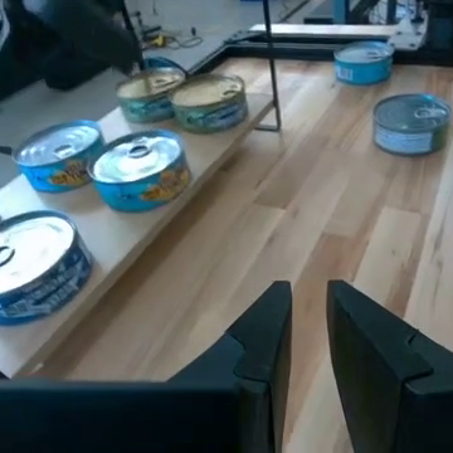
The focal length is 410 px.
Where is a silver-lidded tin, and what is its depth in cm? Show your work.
Pixel: (412, 115)
Endpoints: (374, 125), (448, 125)
Size in pixels = 448 - 374 = 74 px
True size ≈ 7.7 cm
Distance from the camera = focal length * true size / size in pixels = 410 * 7.7 / 74 = 42.7 cm
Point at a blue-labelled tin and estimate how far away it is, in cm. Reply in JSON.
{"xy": [19, 269], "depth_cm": 27.0}
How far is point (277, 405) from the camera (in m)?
0.068
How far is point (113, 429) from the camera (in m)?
0.036
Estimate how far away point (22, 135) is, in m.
2.596
